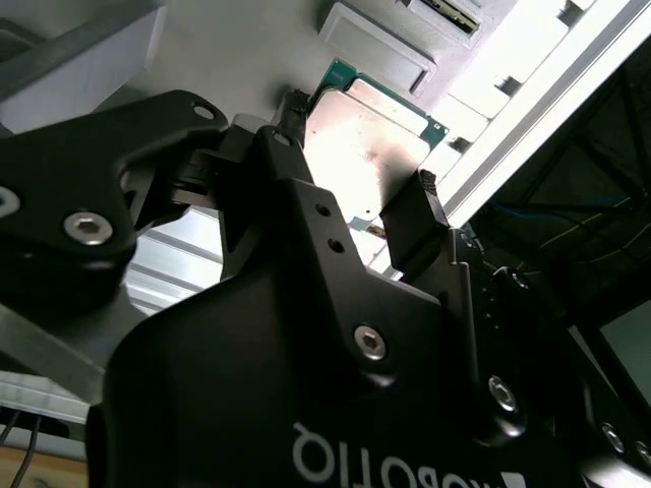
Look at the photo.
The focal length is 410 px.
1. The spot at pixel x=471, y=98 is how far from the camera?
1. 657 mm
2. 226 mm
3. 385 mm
2
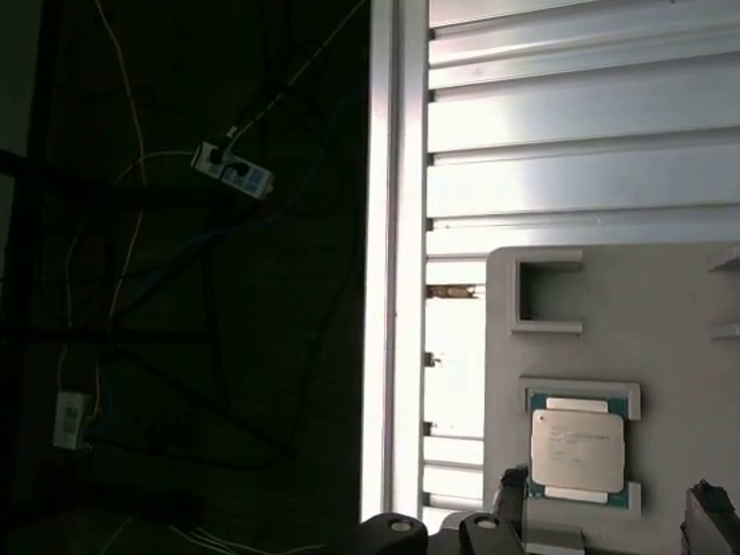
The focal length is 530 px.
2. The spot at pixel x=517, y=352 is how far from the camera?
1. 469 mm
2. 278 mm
2
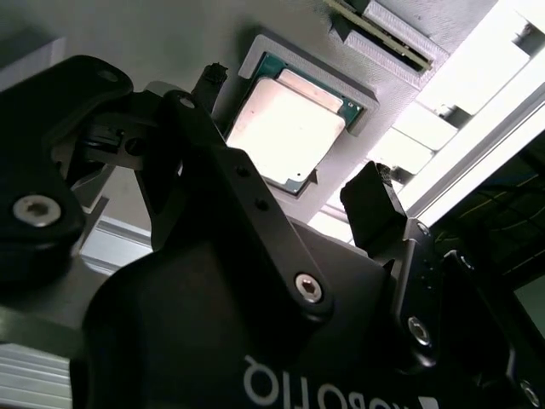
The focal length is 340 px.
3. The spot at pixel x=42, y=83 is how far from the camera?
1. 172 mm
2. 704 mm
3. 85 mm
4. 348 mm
3
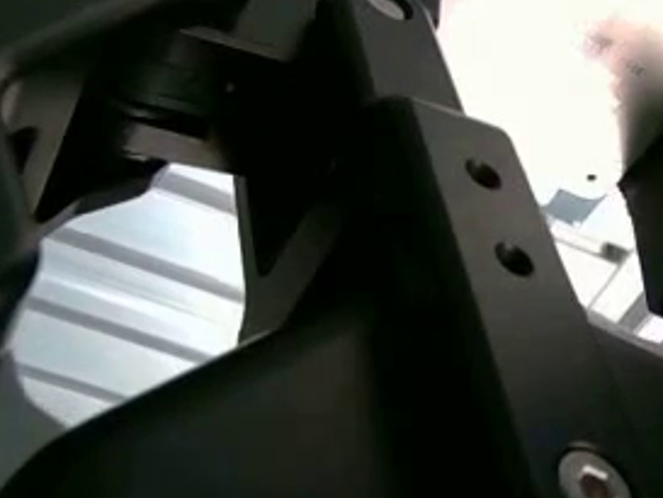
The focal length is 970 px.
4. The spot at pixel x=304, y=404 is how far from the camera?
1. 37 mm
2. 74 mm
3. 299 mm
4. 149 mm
2
